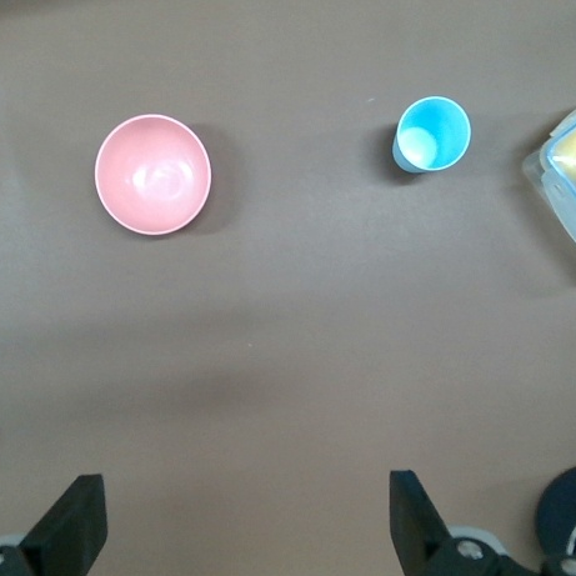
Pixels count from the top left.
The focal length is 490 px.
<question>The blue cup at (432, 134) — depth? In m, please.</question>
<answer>0.571 m.</answer>
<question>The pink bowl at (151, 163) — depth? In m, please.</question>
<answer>0.586 m.</answer>
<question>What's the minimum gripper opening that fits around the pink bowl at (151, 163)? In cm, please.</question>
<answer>13.2 cm.</answer>
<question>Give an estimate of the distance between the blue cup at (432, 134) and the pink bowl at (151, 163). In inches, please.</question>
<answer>13.3 in.</answer>
